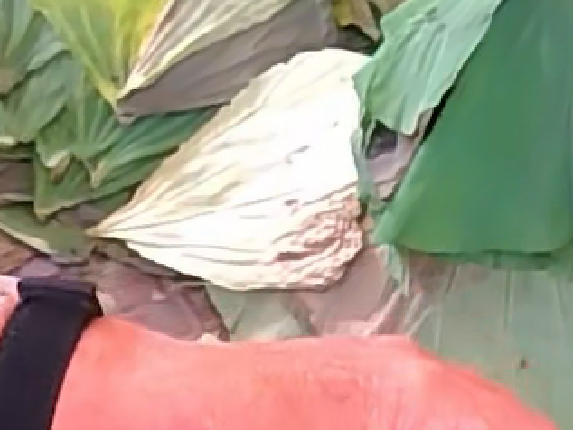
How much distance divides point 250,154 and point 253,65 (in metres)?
0.103

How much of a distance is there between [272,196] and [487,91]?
282 millimetres

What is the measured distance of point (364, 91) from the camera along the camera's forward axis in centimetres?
79.6

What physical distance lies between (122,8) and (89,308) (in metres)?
0.792

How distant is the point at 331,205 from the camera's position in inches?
34.91

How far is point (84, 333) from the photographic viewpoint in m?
0.290

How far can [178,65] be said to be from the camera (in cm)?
101.6

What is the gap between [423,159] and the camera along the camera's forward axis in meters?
0.719

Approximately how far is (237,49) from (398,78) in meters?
0.306

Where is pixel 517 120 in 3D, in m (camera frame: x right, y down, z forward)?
(0.154, -0.063, 0.687)

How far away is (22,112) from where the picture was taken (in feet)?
3.319

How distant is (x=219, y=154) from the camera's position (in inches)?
38.47

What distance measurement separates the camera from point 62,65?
1018 mm

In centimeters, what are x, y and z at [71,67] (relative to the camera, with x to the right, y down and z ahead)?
(-20.0, -13.7, 101.7)

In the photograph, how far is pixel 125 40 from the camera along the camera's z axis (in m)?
1.031

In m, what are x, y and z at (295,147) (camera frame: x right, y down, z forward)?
(0.009, -0.061, 0.963)
